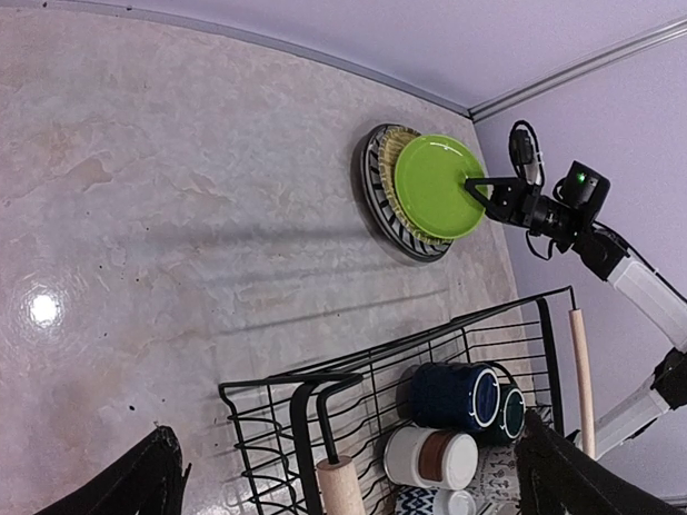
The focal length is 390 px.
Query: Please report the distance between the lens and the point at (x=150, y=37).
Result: 34.4 centimetres
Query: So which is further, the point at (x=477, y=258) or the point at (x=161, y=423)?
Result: the point at (x=477, y=258)
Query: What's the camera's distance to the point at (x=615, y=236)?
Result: 48.1 centimetres
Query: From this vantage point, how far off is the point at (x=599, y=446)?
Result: 48.8 centimetres
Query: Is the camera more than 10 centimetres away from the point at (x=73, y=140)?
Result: yes
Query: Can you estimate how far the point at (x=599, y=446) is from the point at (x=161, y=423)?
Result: 62.2 centimetres
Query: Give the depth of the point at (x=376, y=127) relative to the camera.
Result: 52.8 centimetres
